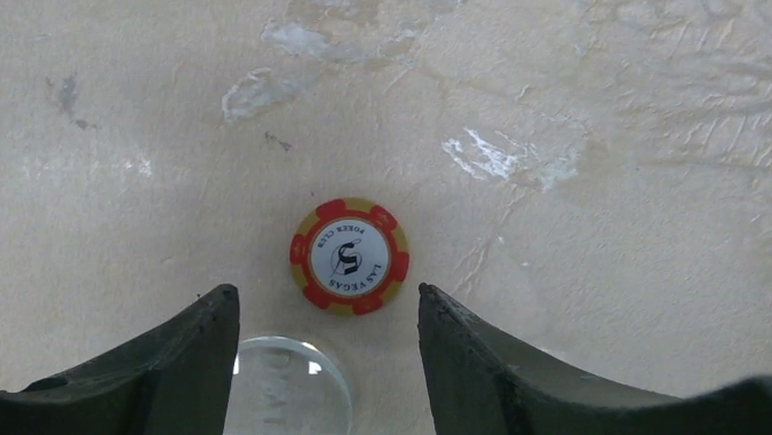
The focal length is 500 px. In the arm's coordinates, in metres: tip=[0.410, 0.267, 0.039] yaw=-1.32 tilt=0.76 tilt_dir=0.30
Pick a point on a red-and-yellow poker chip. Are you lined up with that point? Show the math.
Red-and-yellow poker chip: pixel (350, 256)
Spot straight below the gripper: (332, 287)
Offset right in the picture ~ 0.006 m
Offset up in the picture ~ 0.011 m
Picture right, in the arm's axes = (cos(yaw), sin(yaw)) = (cos(-1.32), sin(-1.32)) = (0.248, -0.969)
Picture up, in the arm's axes = (-sin(yaw), cos(yaw)) = (0.969, 0.248)
Move = offset right * picture right + offset up * picture up = 0.006 * (0.248, -0.969) + 0.011 * (0.969, 0.248) = (0.012, -0.003) m
Target = tip + move = (0.410, 0.267) + (0.012, -0.003) = (0.422, 0.264) m
Distance to move = sqrt(0.012**2 + (-0.003)**2) = 0.012 m
Lined up (within 0.02 m)? 0.012 < 0.02, so yes
